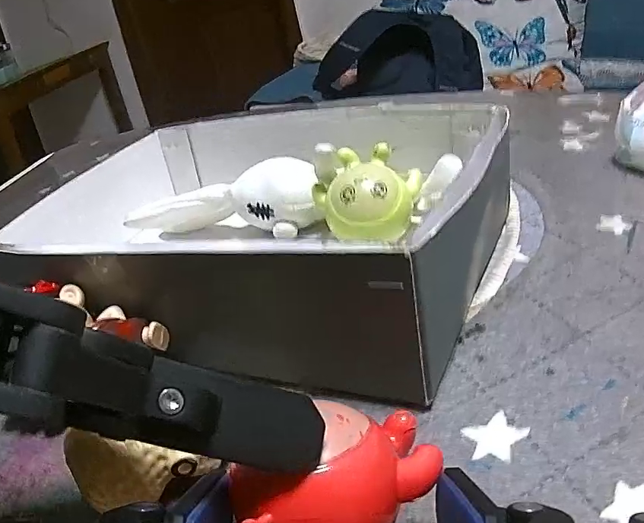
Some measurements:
Is the surface at (149, 340) more in the foreground than the surface at (504, 201)? -> Yes
Seen from the camera, which is farther off, the surface at (115, 464) or the surface at (406, 396)? Reply in plain English. -> The surface at (406, 396) lies farther out.
Let me know the depth of the surface at (486, 347). Reply in plain English. -> 251mm from the camera.
What is the true 3D distance from the surface at (486, 347) to the surface at (504, 201)? Reply in plain English. -> Best guess: 99mm.
distance the surface at (540, 157) and the surface at (115, 464)
Reply in plain English. -> Best guess: 384mm.
